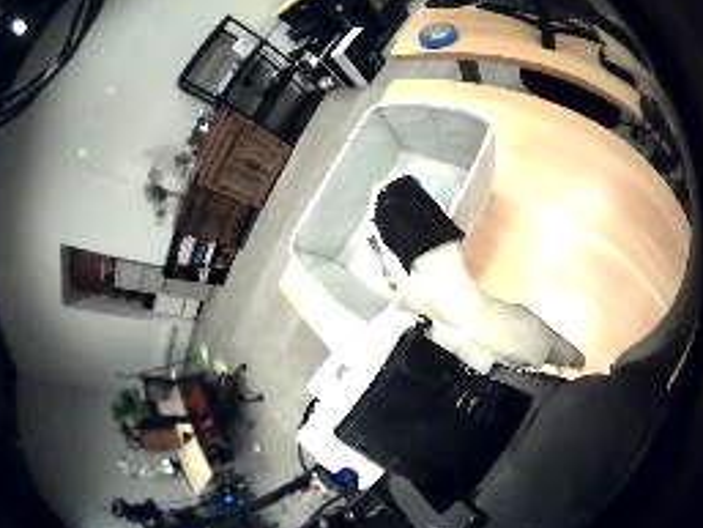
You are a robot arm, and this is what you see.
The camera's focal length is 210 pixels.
How do point (231, 77) and point (151, 214) compare, which is closer to the camera?
=> Point (231, 77).
What's the distance from my viewpoint to point (291, 315)? Use m. No need to be exact.
=> 1.7 m.
Which has more distance from the camera: point (242, 121) or point (354, 212)?
=> Point (242, 121).
How far into the scene is point (488, 129), counting from the camera? Use m. No need to be exact.
=> 0.2 m.
What's the distance from my viewpoint to point (395, 154)? Use m. No need to be exact.
=> 0.4 m.
